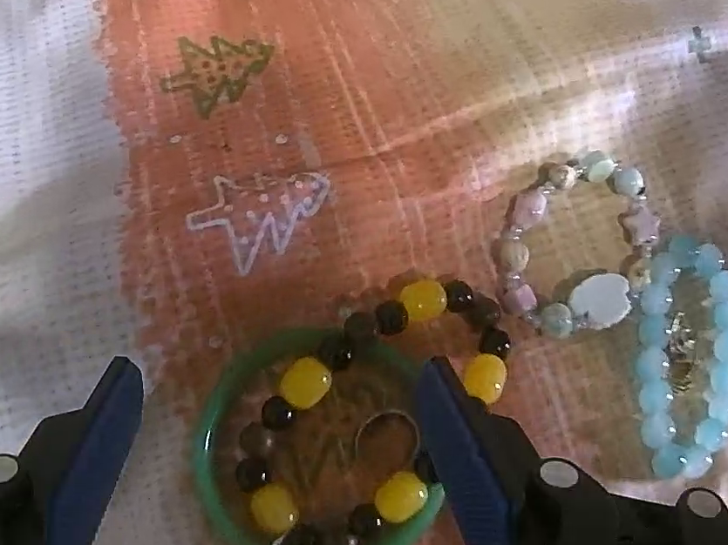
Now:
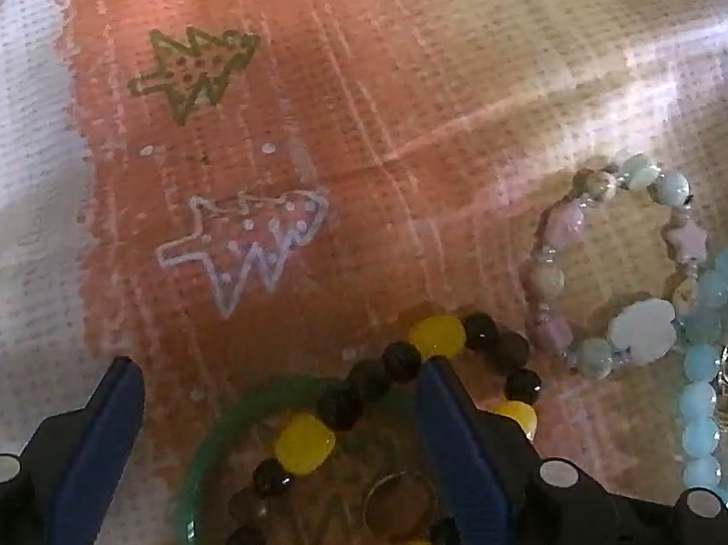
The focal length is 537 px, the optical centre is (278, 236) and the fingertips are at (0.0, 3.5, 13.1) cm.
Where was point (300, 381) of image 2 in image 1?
[303, 331]
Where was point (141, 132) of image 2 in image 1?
[170, 124]
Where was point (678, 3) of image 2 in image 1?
[640, 23]
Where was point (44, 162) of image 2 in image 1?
[84, 145]
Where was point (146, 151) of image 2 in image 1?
[175, 139]
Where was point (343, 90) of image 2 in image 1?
[344, 93]
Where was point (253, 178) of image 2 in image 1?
[267, 163]
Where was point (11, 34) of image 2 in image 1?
[53, 34]
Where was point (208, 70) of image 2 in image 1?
[229, 73]
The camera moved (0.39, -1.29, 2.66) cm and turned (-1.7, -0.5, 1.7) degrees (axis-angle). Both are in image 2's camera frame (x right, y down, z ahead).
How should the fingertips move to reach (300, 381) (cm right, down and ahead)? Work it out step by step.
In image 1: (303, 331)
Lens distortion: small
Corrected for the turn = (303, 331) rotated by (1.7, 0.5, -1.7) degrees = (310, 314)
Disparity in y = 314 - 381 = -67 px
Pixels from centre = 314 - 236 = 78 px
Depth = (focal length × move down - pixels from centre × move ahead) / disparity = (537 × (-1.29) - 78 × 2.66) / (-67) = (-692.73 - 207.48) / (-67) = -900.21 / (-67) = 13.4 cm
Right of the camera = (x - centre x) × depth / focal length = (300 - 278) × 13.4 / 537 = 0.5 cm
Down from the camera = (y - centre y) × depth / focal length = (381 - 236) × 13.4 / 537 = 3.6 cm
From the fingertips = (right, down, depth) - fingertips = (0.5, 3.6, 13.4) - (0.0, 3.5, 13.1) = (0.5, 0.1, 0.3) cm
Would closing now pinch that exact spot? yes
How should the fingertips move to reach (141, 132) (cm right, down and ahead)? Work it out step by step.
In image 1: (170, 124)
Lens distortion: small
Corrected for the turn = (170, 124) rotated by (1.7, 0.5, -1.7) degrees = (171, 111)
Disparity in x = 171 - 141 = 30 px
Pixels from centre = 171 - 278 = -107 px
Depth = (focal length × move right - pixels from centre × move ahead) / disparity = (537 × 0.39 - (-107) × 2.66) / 30 = (209.43 - (-284.62)) / 30 = 494.05 / 30 = 16.5 cm
Right of the camera ≈ -4.4 cm
Down from the camera ≈ -3.3 cm
From the fingertips = (right, down, depth) - fingertips = (-4.4, -3.3, 16.5) - (0.0, 3.5, 13.1) = (-4.4, -6.8, 3.4) cm
Would closing now pinch that exact spot? no
